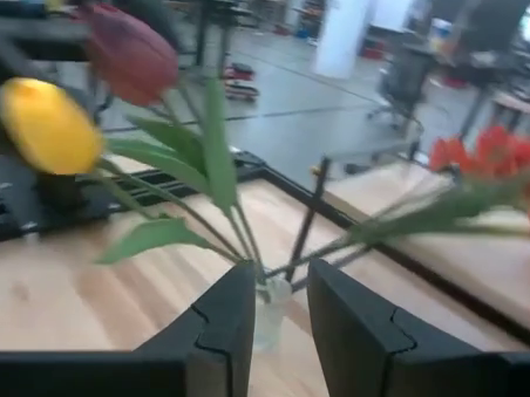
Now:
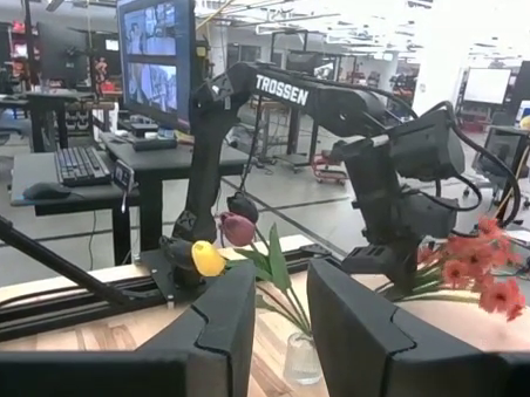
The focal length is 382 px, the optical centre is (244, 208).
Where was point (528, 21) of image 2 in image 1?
out of view
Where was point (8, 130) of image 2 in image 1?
out of view
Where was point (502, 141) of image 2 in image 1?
[408, 63]
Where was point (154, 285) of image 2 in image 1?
[1, 207]
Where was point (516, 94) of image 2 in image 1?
[429, 14]
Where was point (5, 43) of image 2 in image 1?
out of view
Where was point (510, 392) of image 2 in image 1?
on the gripper
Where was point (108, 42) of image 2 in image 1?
out of view
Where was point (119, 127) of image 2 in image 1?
out of view
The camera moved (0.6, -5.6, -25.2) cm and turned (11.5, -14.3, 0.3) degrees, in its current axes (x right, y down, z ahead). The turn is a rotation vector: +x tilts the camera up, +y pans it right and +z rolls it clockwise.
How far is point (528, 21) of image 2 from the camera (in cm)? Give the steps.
In image 1: out of view, so can't triangulate
Depth ≈ 393.9 cm
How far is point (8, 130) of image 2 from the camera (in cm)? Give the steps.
In image 1: out of view, so can't triangulate
Depth ≈ 358.8 cm
